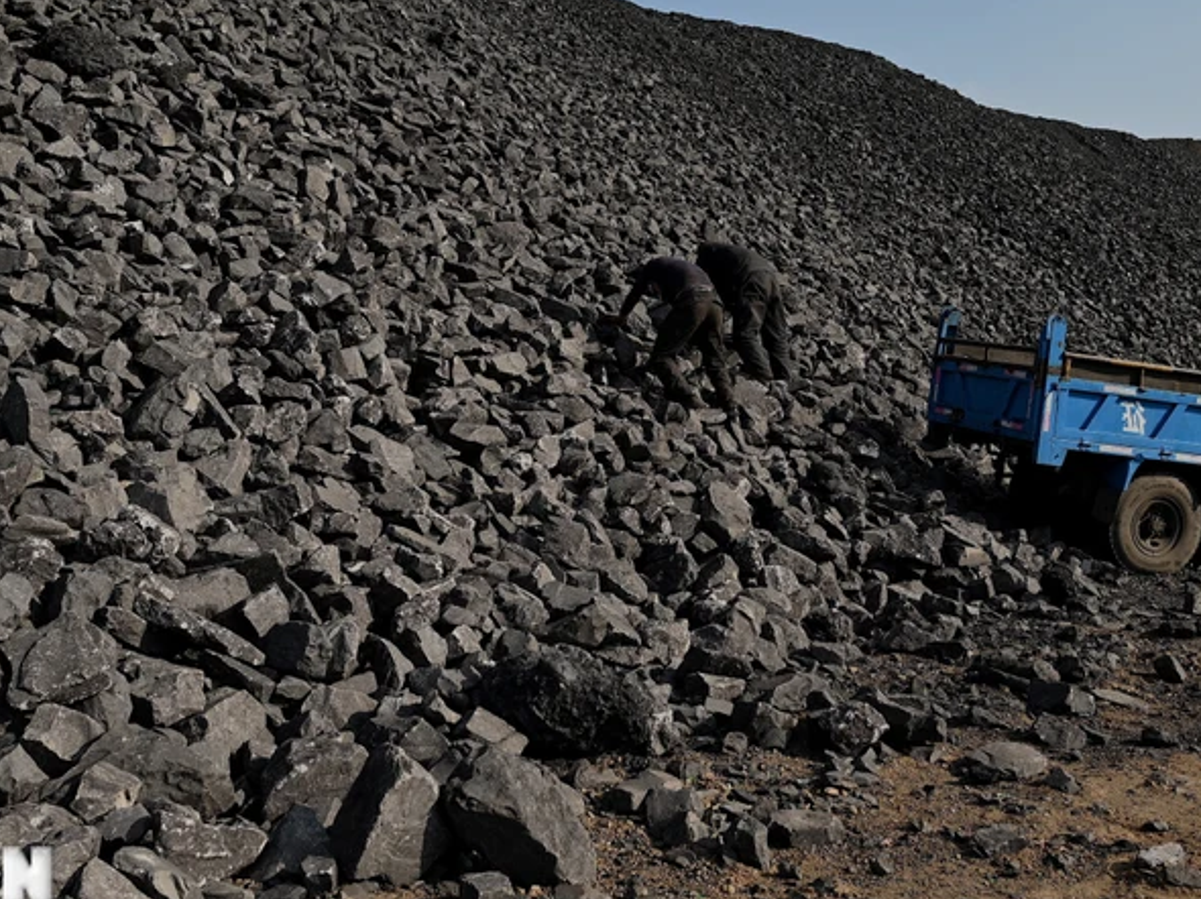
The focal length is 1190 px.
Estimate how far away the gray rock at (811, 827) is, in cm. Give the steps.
Edge pixels: (769, 829), (844, 829)
Actual size ≈ 32.0 cm
Size in pixels = 844 - 769 = 75 px
Depth = focal length · actual size / size in pixels = 1190 · 32.0 / 75 = 507.7 cm
